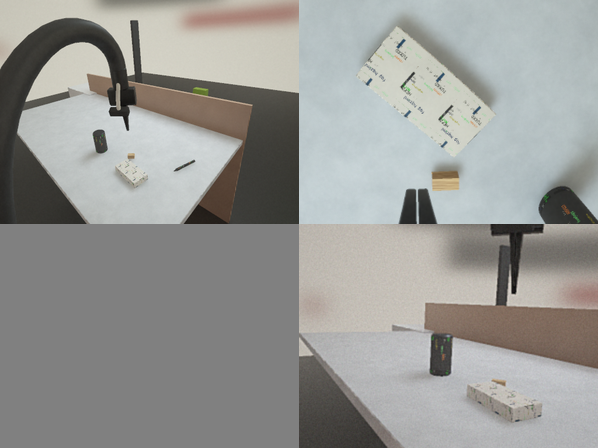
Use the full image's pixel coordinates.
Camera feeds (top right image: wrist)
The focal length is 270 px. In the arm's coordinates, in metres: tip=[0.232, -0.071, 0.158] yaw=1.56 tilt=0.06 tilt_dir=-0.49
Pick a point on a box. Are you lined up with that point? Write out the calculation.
Box: at (426, 91)
Spot straight below the gripper: (419, 96)
Error right in the image ≈ 0.008 m
Error up in the image ≈ 0.005 m
Image right, in the arm's axes = (cos(yaw), sin(yaw)) = (cos(1.56), sin(1.56)) = (0.011, 1.000)
Image up, in the arm's axes = (-sin(yaw), cos(yaw)) = (-1.000, 0.011)
Move = error right * image right + error up * image up = 0.008 * (0.011, 1.000) + 0.005 * (-1.000, 0.011) = (-0.005, 0.008) m
Target = tip + move = (0.232, -0.071) + (-0.005, 0.008) = (0.227, -0.063) m
Distance to move = sqrt((-0.005)^2 + 0.008^2) = 0.009 m
Lined up (within 0.02 m)? 0.009 < 0.02, so yes
